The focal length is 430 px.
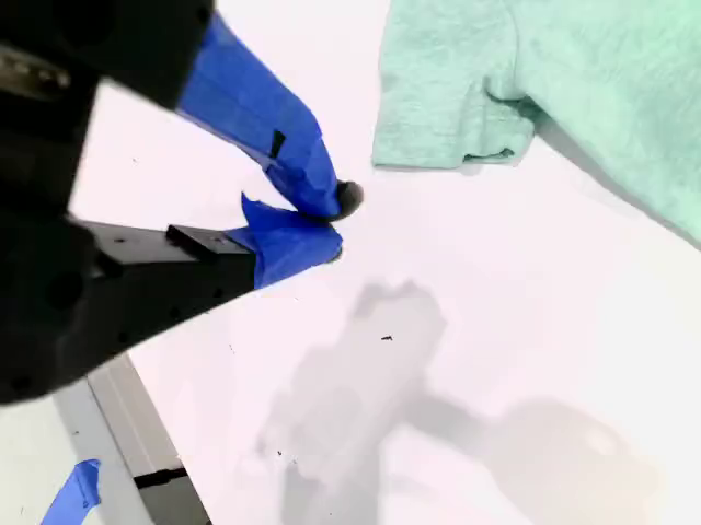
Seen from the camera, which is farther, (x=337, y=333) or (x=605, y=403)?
(x=337, y=333)

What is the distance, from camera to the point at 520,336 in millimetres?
141

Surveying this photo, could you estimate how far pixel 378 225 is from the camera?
0.180 metres

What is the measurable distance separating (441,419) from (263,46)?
209 millimetres

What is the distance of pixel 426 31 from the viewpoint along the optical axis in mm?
165

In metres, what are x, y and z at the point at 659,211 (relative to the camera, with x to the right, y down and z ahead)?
(0.087, -0.016, 0.122)

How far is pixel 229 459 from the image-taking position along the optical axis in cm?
21.3

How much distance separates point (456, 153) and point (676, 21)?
0.237ft

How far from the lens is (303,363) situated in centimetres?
19.4

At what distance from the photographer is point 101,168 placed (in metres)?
0.318

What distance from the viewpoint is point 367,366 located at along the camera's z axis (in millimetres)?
175

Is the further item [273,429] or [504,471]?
[273,429]

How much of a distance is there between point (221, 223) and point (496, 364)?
0.154 meters

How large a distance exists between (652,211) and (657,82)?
0.127 feet

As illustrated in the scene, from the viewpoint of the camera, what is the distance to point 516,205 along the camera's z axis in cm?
14.8

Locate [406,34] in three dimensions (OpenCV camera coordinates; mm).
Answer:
(21, -93, 170)

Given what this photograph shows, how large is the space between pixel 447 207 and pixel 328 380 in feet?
0.288

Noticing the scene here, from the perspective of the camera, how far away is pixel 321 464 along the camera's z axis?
18.1 centimetres

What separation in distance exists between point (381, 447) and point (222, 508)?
0.100m

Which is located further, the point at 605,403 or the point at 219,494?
the point at 219,494

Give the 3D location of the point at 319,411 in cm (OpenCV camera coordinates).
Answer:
(-1.5, 6.2, 18.6)
